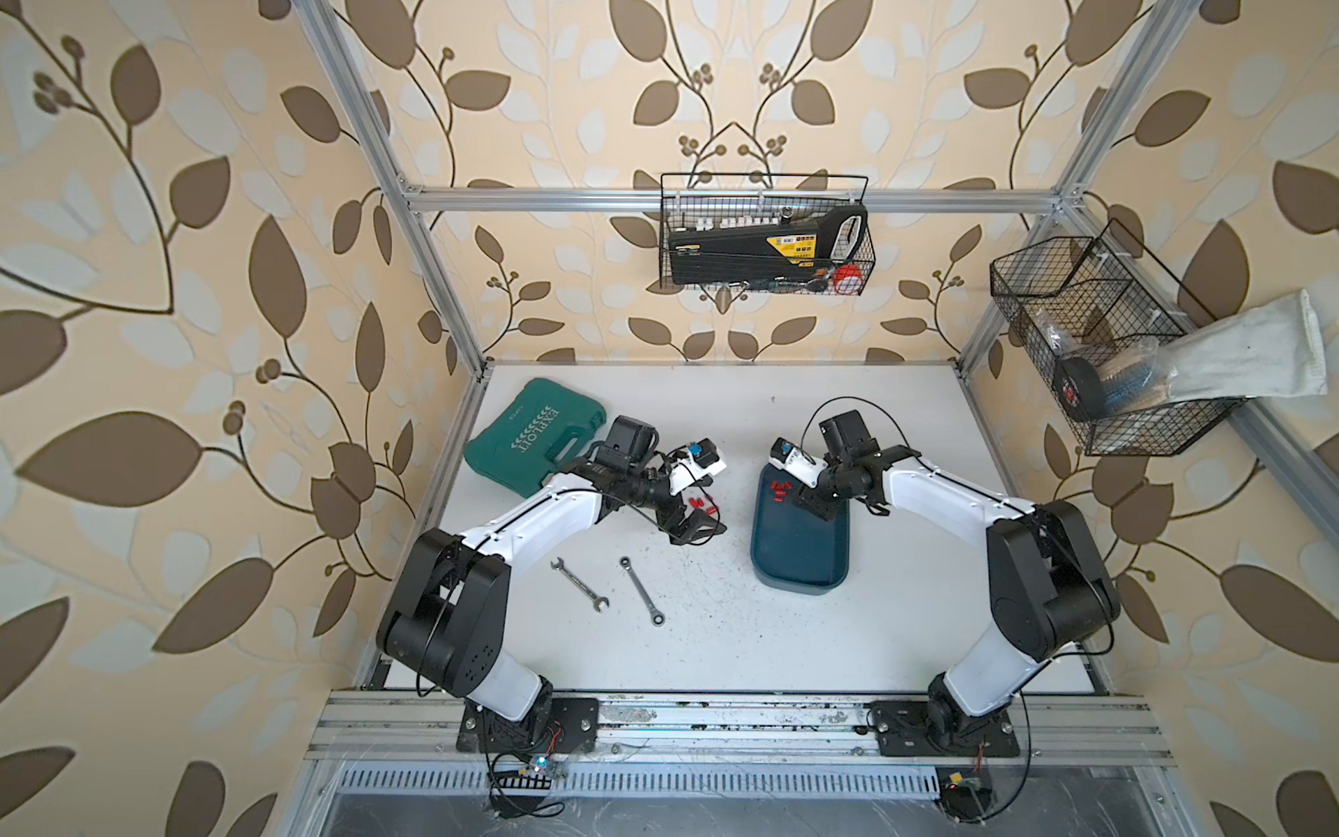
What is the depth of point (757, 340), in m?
1.217
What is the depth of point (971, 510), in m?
0.537
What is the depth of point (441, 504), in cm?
101.3
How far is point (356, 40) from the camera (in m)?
0.767
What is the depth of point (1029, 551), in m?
0.475
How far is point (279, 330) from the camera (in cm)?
68.6
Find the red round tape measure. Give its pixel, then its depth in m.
(847, 277), 0.877 m
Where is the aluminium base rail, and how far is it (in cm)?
(633, 734), 75.5 cm
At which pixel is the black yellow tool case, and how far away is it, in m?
(796, 249), 0.849 m
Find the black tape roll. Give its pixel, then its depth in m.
(1079, 388), 0.679 m
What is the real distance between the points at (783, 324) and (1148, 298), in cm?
62.7
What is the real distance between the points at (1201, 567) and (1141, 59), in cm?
73.2
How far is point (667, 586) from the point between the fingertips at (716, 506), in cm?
18.2
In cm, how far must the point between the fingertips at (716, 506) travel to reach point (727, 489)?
19.4
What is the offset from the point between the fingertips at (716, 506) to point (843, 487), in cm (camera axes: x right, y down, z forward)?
19.1, -3.8, -4.9
